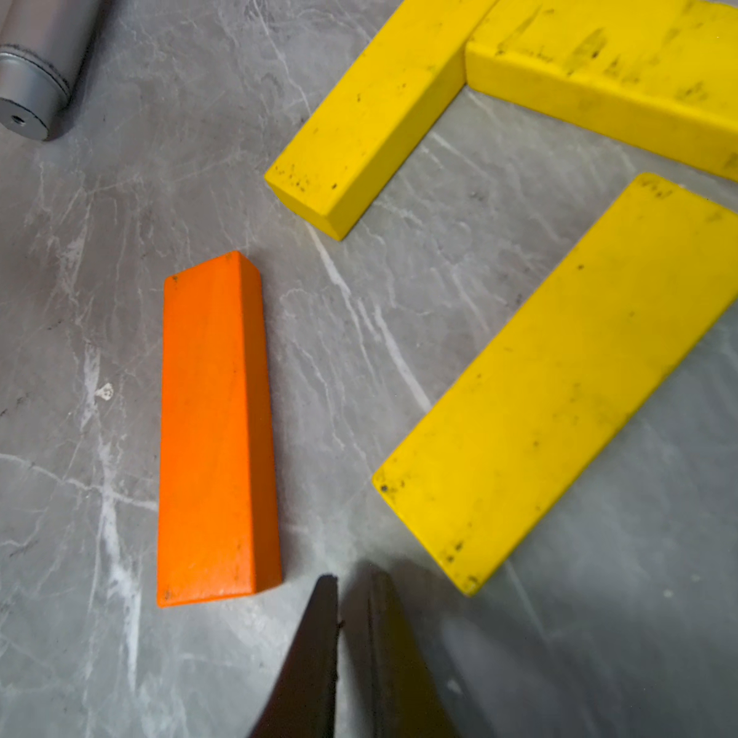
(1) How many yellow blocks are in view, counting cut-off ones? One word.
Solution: Three
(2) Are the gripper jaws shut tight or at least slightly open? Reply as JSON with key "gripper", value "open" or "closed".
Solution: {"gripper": "open"}
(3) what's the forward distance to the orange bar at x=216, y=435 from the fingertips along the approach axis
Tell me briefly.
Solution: Roughly 2.9 centimetres ahead of the tips.
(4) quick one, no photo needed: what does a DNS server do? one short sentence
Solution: It translates domain names into IP addresses.
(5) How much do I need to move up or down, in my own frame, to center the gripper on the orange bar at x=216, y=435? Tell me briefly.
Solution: Should be 2.1 centimetres up.
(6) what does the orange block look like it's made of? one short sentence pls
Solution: It looks like painted wood.
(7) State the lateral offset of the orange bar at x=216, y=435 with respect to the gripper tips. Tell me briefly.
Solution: That's 3.8 centimetres to the left.
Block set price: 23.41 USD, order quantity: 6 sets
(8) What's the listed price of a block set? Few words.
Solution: 23.41 USD
